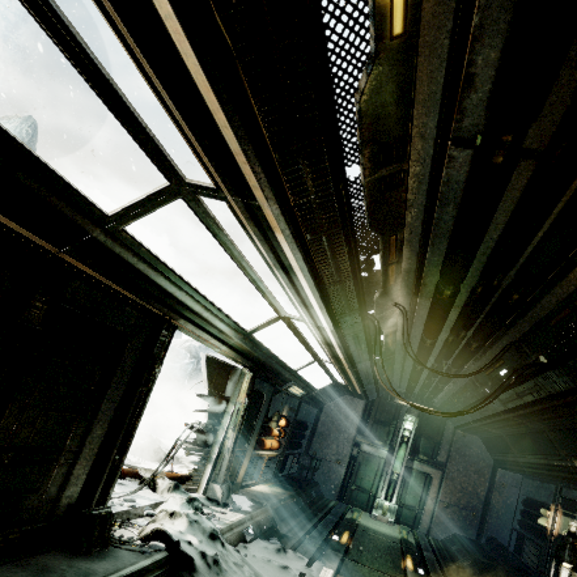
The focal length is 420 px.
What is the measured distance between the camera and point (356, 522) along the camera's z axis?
41.2 ft

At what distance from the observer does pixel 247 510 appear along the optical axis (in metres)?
8.21

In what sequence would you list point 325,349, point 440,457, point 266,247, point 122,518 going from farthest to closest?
point 440,457, point 325,349, point 122,518, point 266,247

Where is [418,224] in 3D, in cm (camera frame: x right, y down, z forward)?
(130, -63, 418)

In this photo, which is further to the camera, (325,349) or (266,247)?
(325,349)

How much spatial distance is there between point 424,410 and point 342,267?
2455 millimetres

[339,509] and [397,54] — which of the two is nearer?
[397,54]

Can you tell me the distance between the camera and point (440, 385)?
11.7 m

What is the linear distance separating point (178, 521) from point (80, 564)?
179 centimetres

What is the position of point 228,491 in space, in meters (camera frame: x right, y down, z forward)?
(-1.21, 4.08, 8.13)

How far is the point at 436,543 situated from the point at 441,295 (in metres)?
12.2

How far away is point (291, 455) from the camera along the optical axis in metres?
14.6

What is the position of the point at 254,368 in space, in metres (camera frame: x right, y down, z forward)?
(-0.70, 1.69, 8.71)

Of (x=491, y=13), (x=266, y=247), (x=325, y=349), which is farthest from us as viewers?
(x=325, y=349)

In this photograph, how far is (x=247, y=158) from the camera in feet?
9.84

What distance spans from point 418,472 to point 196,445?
33.5 ft

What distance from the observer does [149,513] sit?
618 centimetres

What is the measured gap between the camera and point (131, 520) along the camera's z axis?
5.83 m

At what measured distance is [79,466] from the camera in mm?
4646

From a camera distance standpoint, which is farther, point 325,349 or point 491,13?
point 325,349

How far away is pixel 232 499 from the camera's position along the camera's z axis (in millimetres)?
8258

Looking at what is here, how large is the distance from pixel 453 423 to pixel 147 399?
13.1m

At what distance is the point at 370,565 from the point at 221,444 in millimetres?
4317
